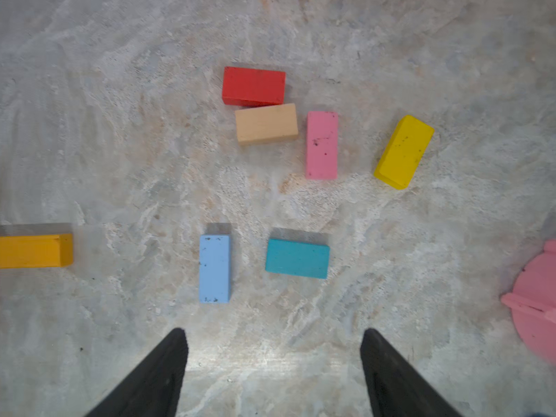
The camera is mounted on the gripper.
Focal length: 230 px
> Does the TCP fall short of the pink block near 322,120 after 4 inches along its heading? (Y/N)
Y
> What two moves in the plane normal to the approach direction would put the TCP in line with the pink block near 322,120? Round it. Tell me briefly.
Shift 2 inches to the right and 2 inches up.
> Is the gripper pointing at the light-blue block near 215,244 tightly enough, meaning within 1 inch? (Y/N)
N
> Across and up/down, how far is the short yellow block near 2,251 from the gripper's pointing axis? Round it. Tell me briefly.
Move 11 inches to the left and 2 inches down.
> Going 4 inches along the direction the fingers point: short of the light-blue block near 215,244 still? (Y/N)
Y
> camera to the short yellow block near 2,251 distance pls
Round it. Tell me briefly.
Its depth is about 9 inches.
